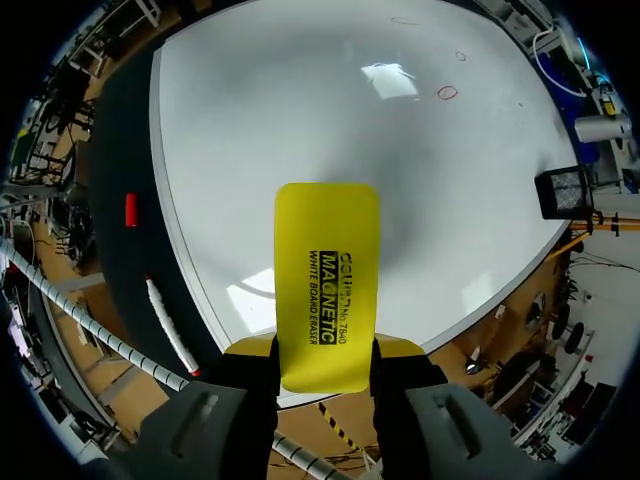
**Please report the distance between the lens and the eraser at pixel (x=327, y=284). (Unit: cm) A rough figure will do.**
9 cm.

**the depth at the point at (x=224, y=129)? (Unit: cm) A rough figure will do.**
17 cm.

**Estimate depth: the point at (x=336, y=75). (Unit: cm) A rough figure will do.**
17 cm.

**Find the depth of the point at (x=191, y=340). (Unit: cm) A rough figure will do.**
18 cm.

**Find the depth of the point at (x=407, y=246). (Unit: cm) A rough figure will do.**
19 cm.

